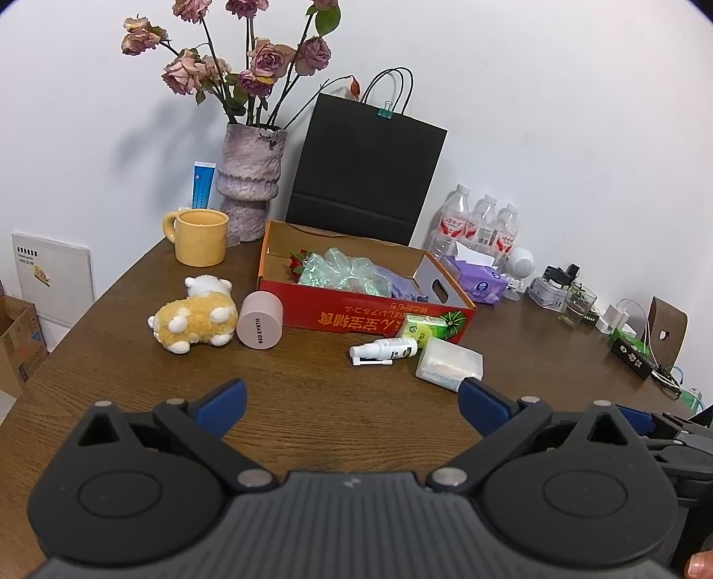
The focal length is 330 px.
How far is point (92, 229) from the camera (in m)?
0.710
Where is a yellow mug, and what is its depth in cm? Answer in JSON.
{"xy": [201, 243], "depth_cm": 50.4}
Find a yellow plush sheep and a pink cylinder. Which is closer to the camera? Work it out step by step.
Yellow plush sheep: at (194, 319), depth ≈ 34.1 cm
Pink cylinder: at (261, 325), depth ≈ 37.8 cm
Depths: 34.1 < 37.8
Closer: yellow plush sheep
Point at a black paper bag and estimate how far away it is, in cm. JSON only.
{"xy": [366, 178], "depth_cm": 59.8}
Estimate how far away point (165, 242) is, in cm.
56.7
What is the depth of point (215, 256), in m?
0.534
